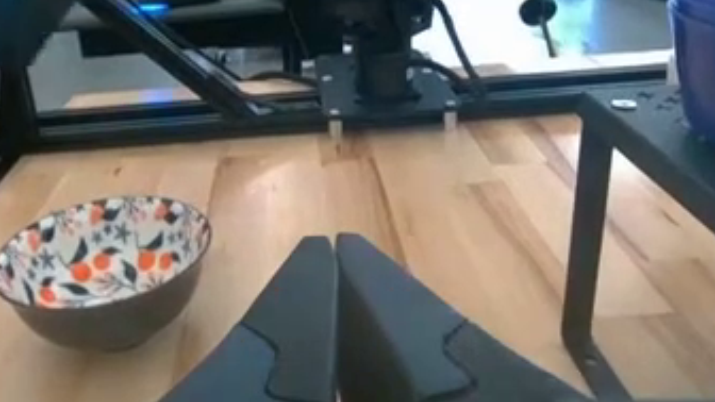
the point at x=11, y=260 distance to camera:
37.2 centimetres
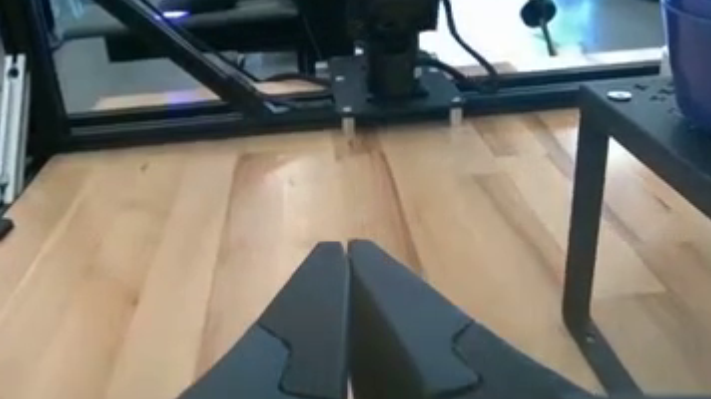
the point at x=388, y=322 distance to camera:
7.9 centimetres
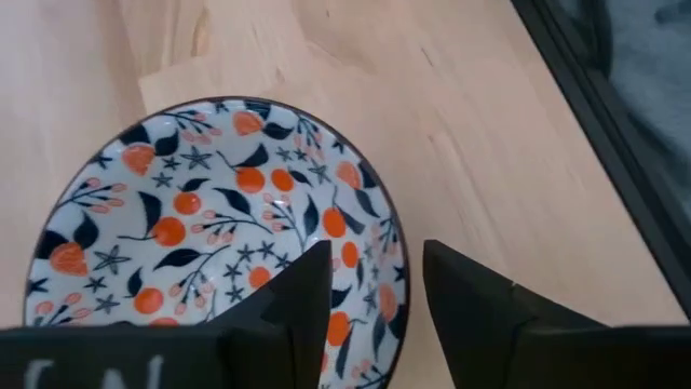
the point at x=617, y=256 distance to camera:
15.2 centimetres
